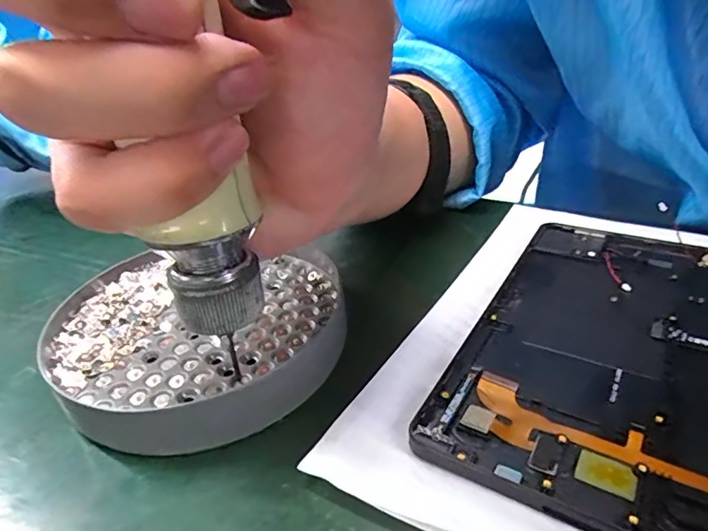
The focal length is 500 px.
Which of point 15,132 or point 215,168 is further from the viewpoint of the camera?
point 15,132

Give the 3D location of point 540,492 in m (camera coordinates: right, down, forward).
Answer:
(0.049, 0.060, 0.132)

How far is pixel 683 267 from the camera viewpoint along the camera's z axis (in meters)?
0.217

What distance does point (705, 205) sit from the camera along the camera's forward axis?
0.768 feet

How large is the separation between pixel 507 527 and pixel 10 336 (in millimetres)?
224

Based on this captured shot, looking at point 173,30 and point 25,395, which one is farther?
point 25,395

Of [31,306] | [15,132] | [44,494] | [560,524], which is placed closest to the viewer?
[560,524]

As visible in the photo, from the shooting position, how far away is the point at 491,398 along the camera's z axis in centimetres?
16.3

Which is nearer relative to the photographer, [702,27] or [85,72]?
[85,72]

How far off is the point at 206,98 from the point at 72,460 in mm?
129

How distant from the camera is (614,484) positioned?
0.439ft

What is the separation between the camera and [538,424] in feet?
0.500

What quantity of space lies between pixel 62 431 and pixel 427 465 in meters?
0.127

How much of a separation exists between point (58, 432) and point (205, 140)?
126mm

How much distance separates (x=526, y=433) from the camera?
150mm

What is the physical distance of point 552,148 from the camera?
0.369 m

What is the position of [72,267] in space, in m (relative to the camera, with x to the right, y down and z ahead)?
(-0.156, 0.001, 0.278)

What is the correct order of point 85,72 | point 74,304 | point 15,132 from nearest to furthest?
point 85,72, point 74,304, point 15,132

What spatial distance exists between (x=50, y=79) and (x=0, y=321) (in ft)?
0.622

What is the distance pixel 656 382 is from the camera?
165 mm

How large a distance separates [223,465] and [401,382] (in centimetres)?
6.4

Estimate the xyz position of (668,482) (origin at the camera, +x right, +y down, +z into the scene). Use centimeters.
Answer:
(8.2, 5.7, 13.1)

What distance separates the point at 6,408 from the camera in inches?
7.48
